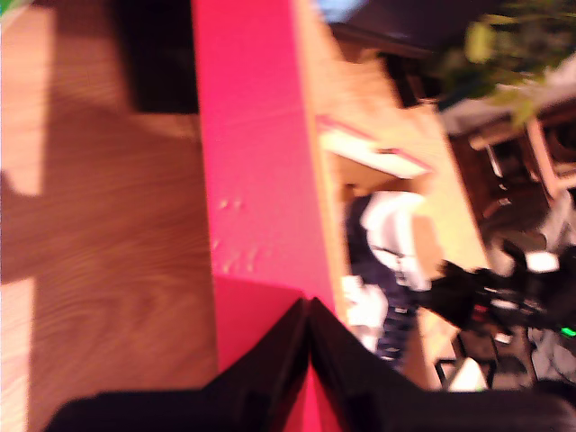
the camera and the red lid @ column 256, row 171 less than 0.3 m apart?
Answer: Yes.
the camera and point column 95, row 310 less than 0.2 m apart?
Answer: No.
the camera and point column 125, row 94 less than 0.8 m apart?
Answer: Yes.
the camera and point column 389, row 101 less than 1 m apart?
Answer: Yes.
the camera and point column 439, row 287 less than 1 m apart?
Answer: Yes.
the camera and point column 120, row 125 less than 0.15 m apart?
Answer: No.
